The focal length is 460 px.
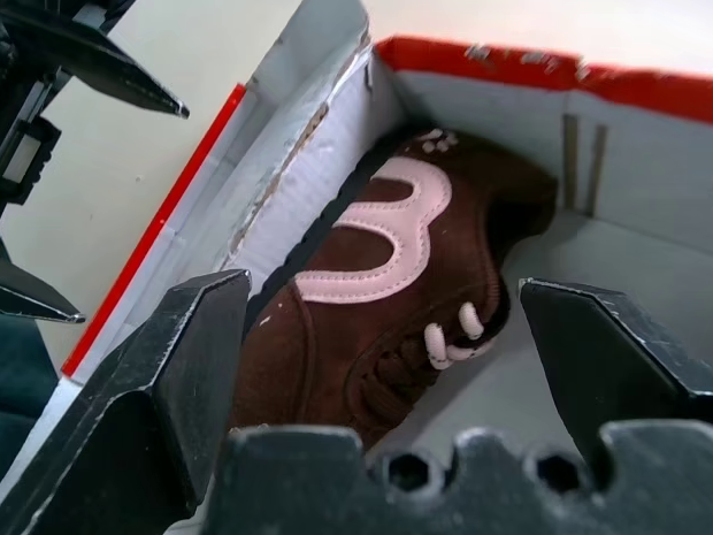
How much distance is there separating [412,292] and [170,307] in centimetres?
7.6

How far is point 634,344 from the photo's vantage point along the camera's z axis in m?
0.067

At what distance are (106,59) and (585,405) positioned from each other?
197mm

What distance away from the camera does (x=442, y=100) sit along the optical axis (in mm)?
154

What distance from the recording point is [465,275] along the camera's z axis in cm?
12.9

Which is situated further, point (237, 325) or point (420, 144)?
point (420, 144)

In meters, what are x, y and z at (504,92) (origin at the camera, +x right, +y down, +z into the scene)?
(0.042, -0.050, 0.130)

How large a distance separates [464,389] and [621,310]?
73 millimetres

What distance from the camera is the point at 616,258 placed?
0.451 ft

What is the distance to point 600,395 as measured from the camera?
7.5 centimetres

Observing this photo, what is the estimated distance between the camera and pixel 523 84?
0.401ft

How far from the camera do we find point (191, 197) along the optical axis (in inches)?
9.16

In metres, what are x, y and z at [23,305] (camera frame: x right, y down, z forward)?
(-0.124, 0.014, 0.166)

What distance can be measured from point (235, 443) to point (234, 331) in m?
0.043

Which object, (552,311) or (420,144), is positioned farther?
(420,144)

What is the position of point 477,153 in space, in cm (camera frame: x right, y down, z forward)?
(4.0, -3.8, 15.0)

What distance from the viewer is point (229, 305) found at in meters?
0.088

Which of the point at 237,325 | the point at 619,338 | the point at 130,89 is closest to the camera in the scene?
the point at 619,338

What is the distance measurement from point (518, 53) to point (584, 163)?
39 millimetres

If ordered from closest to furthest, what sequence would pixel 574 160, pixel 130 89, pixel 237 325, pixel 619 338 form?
pixel 619 338, pixel 237 325, pixel 574 160, pixel 130 89

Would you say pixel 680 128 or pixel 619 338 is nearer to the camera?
pixel 619 338

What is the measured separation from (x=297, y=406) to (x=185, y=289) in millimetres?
64

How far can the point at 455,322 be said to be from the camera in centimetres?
12.5
